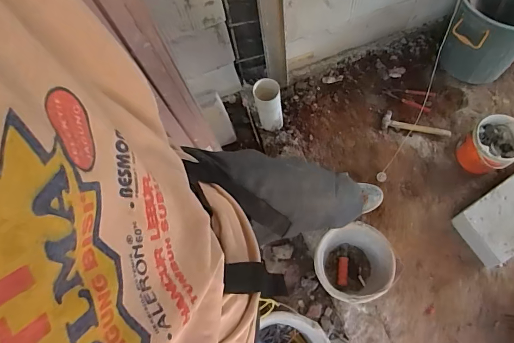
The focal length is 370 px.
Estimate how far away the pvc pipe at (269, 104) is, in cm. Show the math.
Opposite edges: (265, 78), (270, 131)
True size across the line of sight ≈ 20.2 cm
Apparent size = √((270 − 265)² + (131 − 78)²) = 53 px
Depth = focal length × true size ÷ apparent size = 370 × 20.2 ÷ 53 = 141.0 cm
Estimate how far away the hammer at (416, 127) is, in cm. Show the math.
Opposite edges: (381, 123), (451, 131)
True size across the line of sight ≈ 29.0 cm
Apparent size = √((451 − 381)² + (131 − 123)²) = 70 px
Depth = focal length × true size ÷ apparent size = 370 × 29.0 ÷ 70 = 153.3 cm
